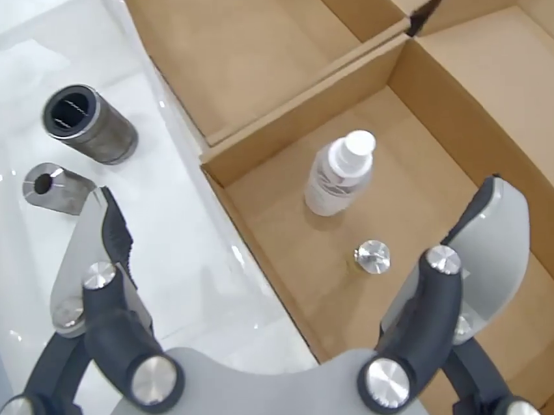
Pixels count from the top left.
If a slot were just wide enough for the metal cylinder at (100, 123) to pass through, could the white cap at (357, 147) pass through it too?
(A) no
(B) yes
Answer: B
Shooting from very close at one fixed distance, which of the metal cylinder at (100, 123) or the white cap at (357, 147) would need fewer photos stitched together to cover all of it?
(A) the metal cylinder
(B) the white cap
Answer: B
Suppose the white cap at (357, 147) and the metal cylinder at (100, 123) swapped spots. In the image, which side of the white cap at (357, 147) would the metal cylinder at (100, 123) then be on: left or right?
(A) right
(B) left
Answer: A
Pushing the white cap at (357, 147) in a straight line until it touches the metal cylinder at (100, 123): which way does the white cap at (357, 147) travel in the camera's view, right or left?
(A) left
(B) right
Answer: A
